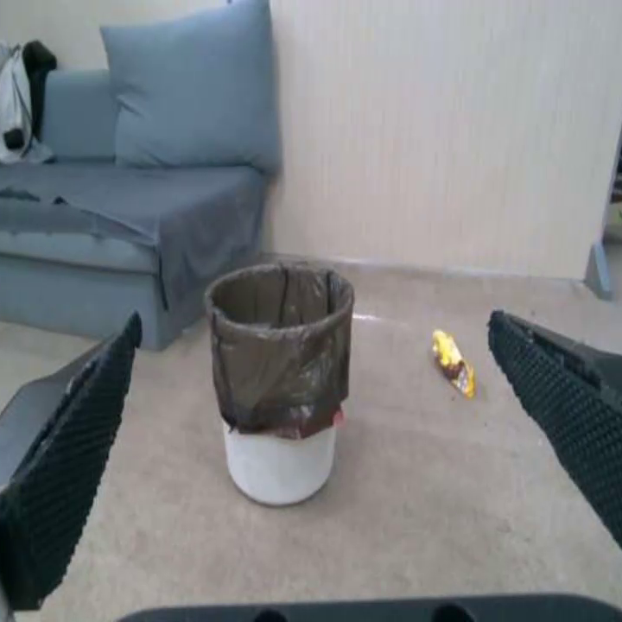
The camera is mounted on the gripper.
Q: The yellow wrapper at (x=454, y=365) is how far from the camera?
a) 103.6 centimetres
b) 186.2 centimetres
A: a)
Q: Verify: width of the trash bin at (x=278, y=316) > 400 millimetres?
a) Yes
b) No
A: b)
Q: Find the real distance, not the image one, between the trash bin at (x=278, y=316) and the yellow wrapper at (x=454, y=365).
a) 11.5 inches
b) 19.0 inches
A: b)
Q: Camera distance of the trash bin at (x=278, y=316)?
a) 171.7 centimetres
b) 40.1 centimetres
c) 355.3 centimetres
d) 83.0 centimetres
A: d)
